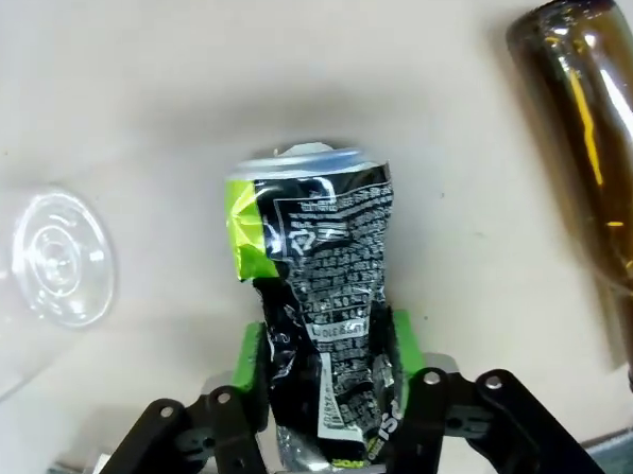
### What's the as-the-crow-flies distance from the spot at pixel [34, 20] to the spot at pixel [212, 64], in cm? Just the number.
12.5

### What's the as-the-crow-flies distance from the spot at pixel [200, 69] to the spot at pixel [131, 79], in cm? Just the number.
3.6

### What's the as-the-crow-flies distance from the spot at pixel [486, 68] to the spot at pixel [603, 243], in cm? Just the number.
9.0

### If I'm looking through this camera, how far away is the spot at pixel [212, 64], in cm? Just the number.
15.4

